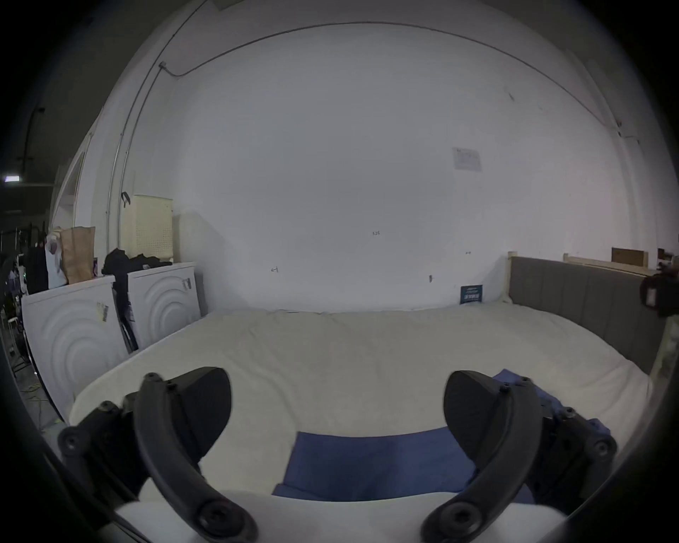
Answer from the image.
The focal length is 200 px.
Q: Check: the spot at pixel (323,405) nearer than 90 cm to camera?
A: yes
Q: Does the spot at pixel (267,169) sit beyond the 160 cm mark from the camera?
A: no
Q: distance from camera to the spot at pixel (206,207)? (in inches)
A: 48.4 in
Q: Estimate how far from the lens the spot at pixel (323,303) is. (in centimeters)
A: 123.3 cm
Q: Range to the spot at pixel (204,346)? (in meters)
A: 0.676 m
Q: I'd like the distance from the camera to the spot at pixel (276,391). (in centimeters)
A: 46.1 cm
